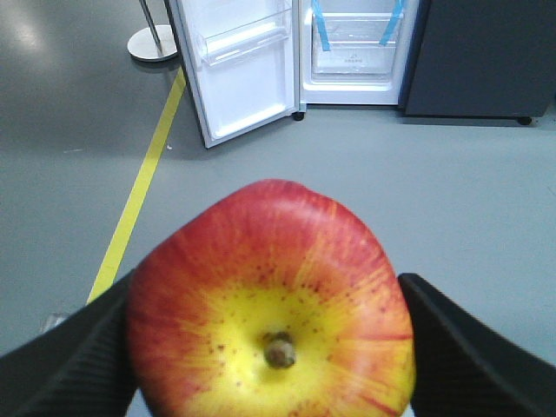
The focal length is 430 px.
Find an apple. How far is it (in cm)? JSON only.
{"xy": [267, 310], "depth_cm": 9.6}
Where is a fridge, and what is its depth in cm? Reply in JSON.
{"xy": [261, 58], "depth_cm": 134.4}
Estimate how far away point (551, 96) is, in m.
1.45
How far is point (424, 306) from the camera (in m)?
0.10
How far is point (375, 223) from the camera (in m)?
1.32
